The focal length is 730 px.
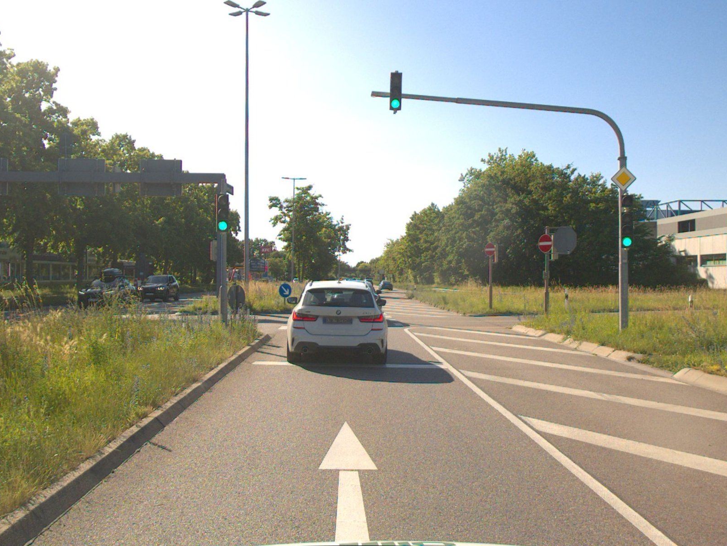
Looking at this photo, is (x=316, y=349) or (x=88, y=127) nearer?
(x=316, y=349)

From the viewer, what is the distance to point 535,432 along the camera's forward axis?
7.41 meters

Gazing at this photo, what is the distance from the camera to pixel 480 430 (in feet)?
24.7

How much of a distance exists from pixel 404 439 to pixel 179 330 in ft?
29.2

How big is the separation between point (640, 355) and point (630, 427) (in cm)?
759

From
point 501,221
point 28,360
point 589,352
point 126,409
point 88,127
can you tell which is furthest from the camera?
point 501,221

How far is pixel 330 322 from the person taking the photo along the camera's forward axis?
40.1 feet

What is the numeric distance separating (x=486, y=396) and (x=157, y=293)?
4100cm

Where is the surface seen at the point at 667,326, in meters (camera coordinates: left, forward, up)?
(-6.82, 16.50, -1.14)

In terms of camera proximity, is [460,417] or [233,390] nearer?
[460,417]

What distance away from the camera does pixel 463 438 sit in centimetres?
712

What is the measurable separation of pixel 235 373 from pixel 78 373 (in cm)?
375

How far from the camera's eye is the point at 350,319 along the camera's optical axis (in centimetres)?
1224

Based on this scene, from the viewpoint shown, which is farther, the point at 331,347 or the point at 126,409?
the point at 331,347

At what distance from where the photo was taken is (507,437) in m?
7.35

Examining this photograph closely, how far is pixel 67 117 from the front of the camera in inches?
2147

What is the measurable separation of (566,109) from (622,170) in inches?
75.2

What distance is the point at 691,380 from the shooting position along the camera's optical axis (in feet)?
39.3

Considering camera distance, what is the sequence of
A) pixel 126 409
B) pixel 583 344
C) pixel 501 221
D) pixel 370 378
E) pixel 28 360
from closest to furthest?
pixel 126 409
pixel 28 360
pixel 370 378
pixel 583 344
pixel 501 221

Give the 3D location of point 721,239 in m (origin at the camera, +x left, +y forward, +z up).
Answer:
(-35.56, 73.15, 3.17)

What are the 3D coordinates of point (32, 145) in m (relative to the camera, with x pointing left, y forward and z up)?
(21.12, 46.54, 7.70)

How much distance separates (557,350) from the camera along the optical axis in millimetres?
16671

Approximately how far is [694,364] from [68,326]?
34.8 feet
